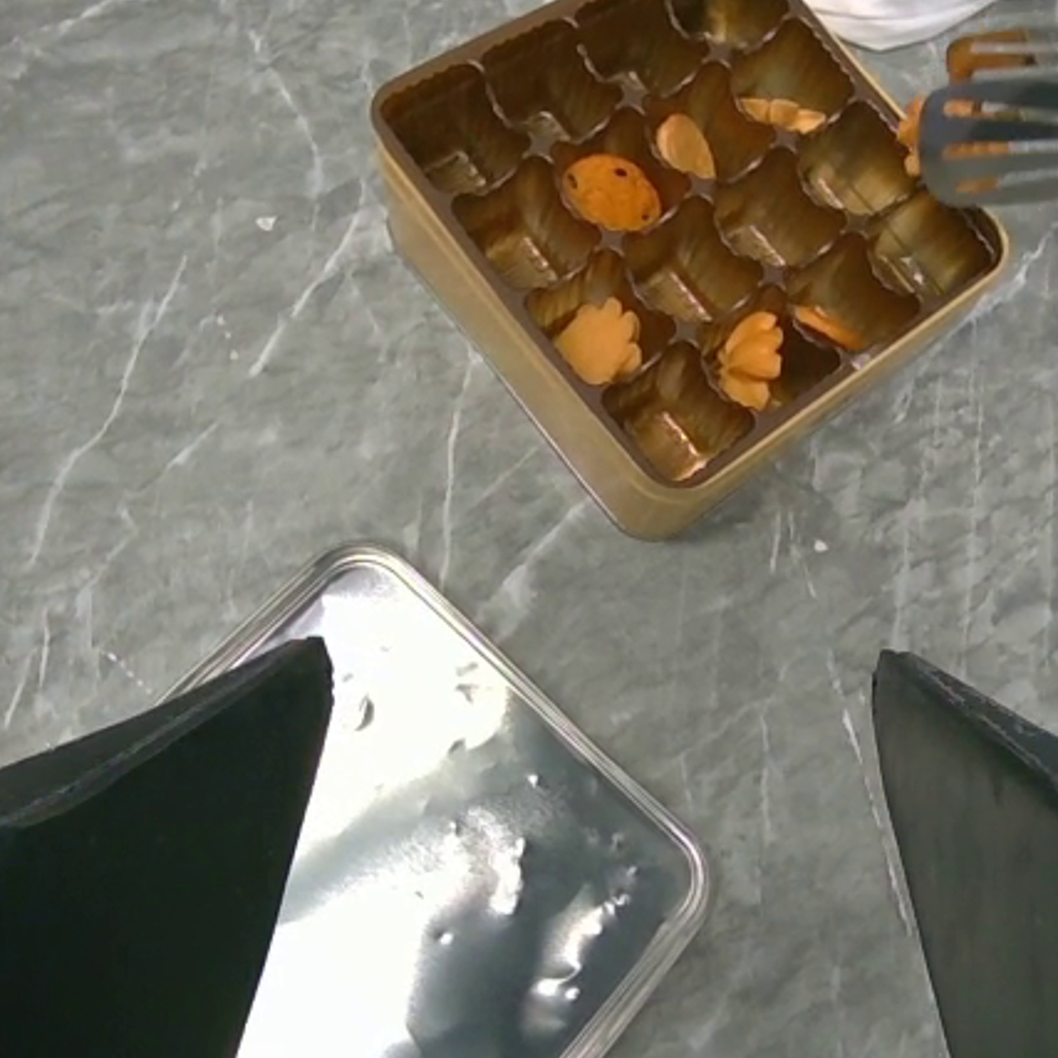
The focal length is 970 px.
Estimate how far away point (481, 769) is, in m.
0.345
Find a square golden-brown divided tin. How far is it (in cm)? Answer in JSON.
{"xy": [804, 226], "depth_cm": 38.2}
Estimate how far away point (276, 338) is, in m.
0.375
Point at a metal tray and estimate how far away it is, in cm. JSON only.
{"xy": [496, 895], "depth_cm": 33.5}
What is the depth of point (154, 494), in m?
0.353
